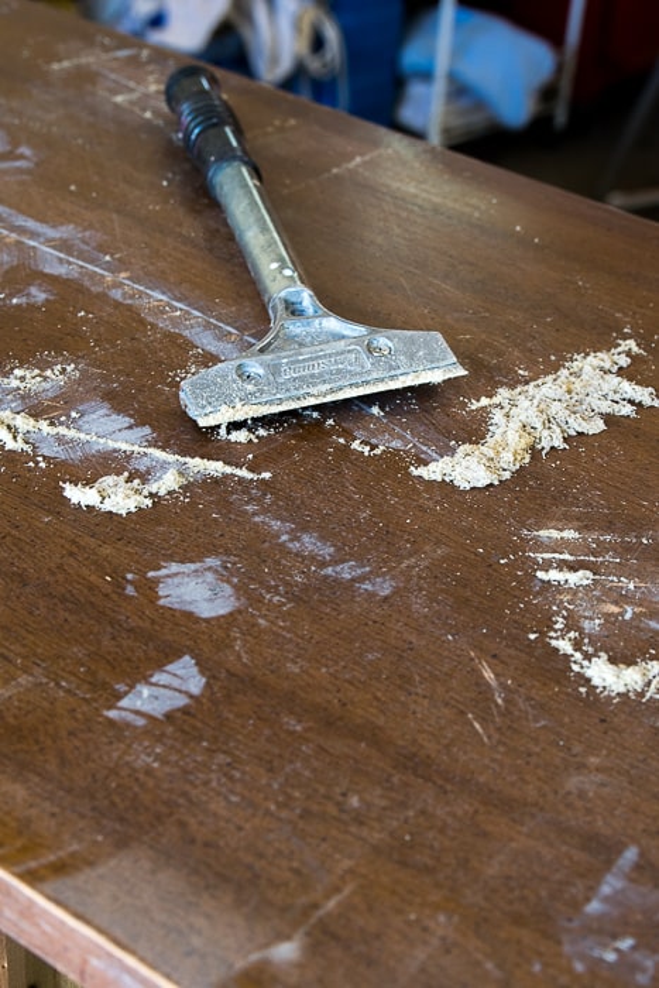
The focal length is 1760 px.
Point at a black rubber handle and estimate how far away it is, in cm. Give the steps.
Position in the image: (206, 120)
Endpoints: (181, 68), (257, 177)
Apparent size = sqrt((257 - 181)^2 + (177 - 68)^2) = 133 px
Real size ≈ 6.1 cm
Distance = focal length * real size / apparent size = 1760 * 6.1 / 133 = 80.7 cm
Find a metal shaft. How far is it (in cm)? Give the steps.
Position in the image: (256, 230)
Endpoints: (226, 164), (284, 291)
Apparent size = sqrt((284 - 226)^2 + (291 - 164)^2) = 140 px
Real size ≈ 5.9 cm
Distance = focal length * real size / apparent size = 1760 * 5.9 / 140 = 74.2 cm
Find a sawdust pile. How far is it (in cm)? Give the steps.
Position in the image: (123, 491)
Endpoints: (65, 496), (185, 483)
Apparent size = sqrt((185 - 65)^2 + (496 - 483)^2) = 121 px
Real size ≈ 4.3 cm
Distance = focal length * real size / apparent size = 1760 * 4.3 / 121 = 62.5 cm
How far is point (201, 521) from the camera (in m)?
0.612
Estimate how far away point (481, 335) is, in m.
0.716
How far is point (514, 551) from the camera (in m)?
0.605
